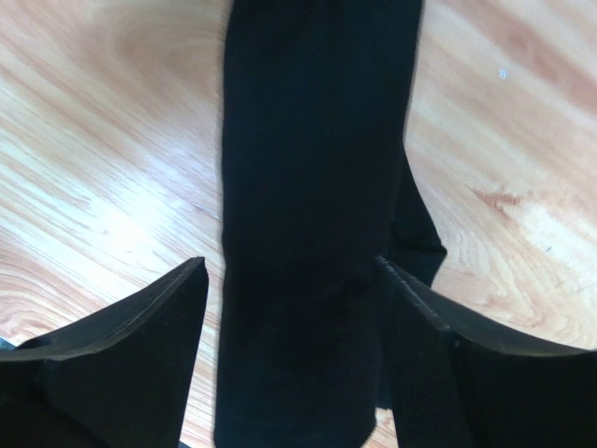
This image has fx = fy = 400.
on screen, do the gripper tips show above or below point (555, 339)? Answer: above
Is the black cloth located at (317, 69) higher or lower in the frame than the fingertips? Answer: higher
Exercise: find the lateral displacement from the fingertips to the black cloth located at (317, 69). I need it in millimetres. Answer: right 13 millimeters
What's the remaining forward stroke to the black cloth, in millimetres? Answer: 88 millimeters
